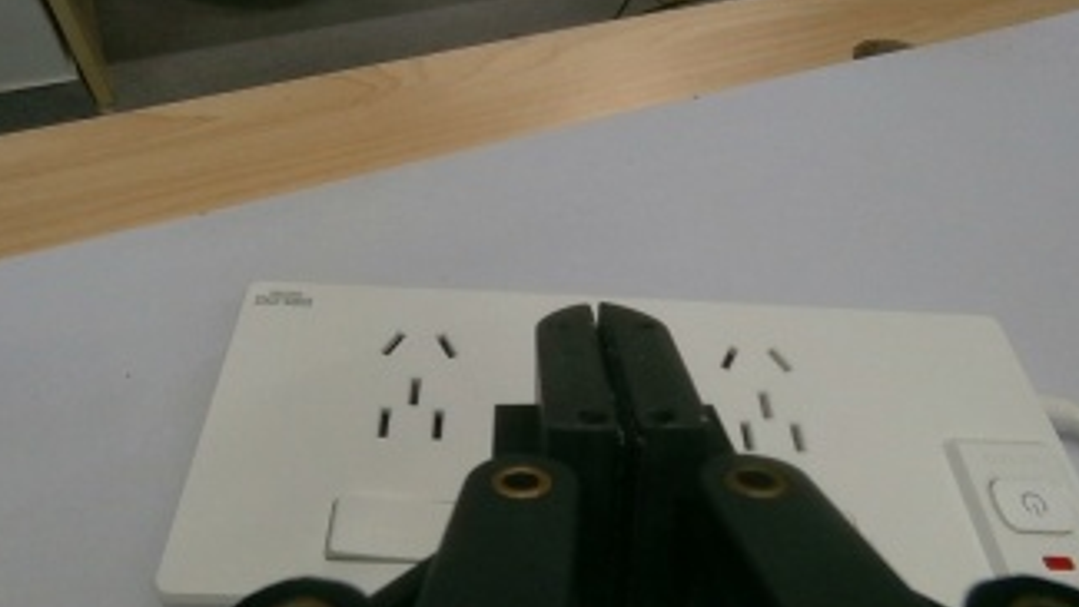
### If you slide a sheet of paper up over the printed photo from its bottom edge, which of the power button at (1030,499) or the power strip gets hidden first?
the power button

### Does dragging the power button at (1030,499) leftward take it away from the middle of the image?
no

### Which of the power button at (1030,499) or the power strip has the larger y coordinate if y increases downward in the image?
the power button

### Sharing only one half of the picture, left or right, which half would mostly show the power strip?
right

